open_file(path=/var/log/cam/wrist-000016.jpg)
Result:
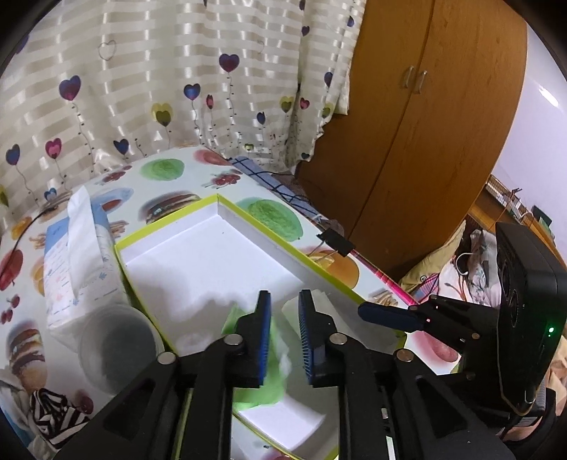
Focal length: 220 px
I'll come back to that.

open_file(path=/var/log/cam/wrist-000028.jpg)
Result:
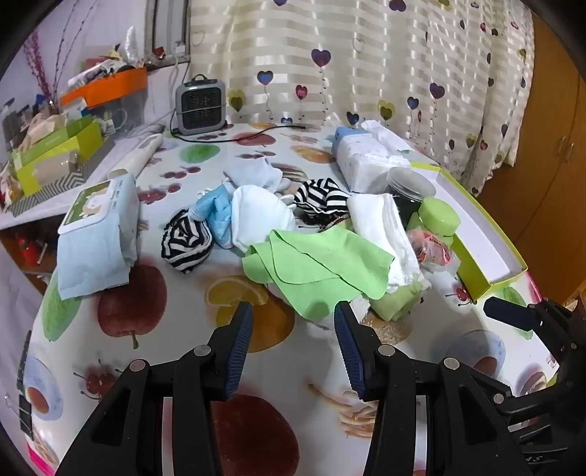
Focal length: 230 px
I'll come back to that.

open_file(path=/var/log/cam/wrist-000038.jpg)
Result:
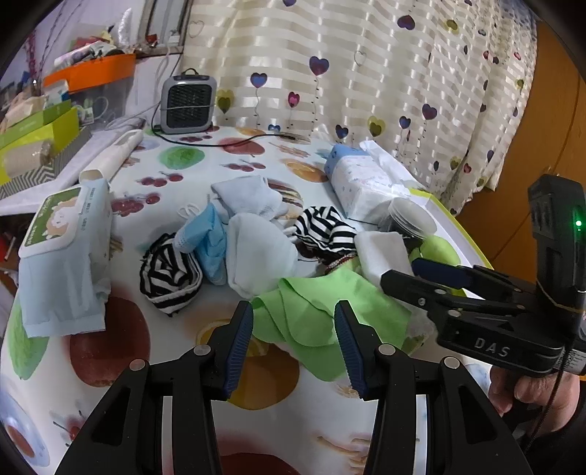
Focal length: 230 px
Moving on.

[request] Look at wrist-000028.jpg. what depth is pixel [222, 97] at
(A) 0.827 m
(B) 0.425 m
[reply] (B)
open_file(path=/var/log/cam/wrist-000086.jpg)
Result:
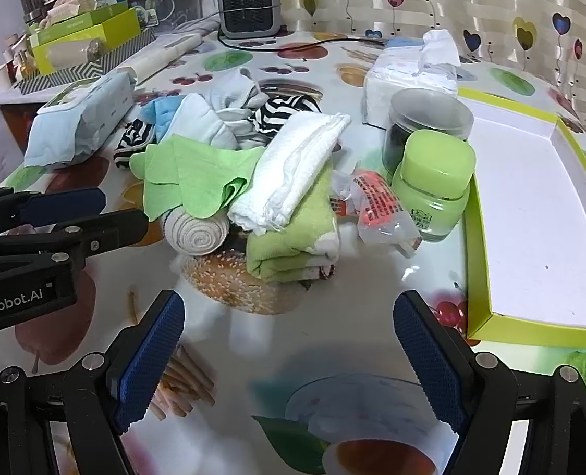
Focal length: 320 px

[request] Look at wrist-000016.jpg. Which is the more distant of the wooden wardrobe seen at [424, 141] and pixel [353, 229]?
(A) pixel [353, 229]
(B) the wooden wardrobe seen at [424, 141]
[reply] (A)
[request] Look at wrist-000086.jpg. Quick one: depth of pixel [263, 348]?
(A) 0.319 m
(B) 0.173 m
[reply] (B)
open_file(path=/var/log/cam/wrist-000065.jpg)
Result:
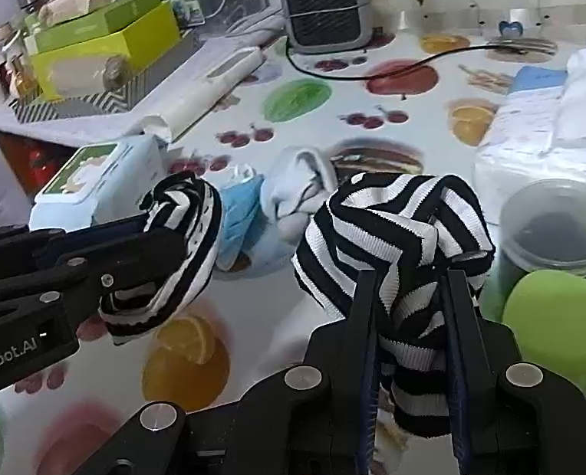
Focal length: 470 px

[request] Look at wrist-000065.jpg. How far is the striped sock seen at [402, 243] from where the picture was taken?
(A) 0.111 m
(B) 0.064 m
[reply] (A)
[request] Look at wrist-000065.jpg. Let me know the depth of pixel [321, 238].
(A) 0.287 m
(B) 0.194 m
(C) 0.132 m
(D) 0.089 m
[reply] (C)
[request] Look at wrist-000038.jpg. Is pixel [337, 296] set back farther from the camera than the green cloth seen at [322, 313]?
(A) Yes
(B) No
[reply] (A)
